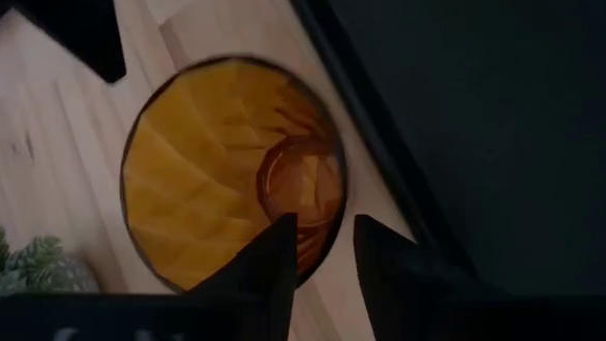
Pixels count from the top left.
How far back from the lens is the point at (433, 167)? Depth: 19.5 cm.
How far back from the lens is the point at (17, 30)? Depth: 30.4 cm.
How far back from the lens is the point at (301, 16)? Depth: 21.4 cm.
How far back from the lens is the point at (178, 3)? Depth: 25.5 cm.
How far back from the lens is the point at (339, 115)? Depth: 21.4 cm.
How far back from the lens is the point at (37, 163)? Depth: 28.7 cm.
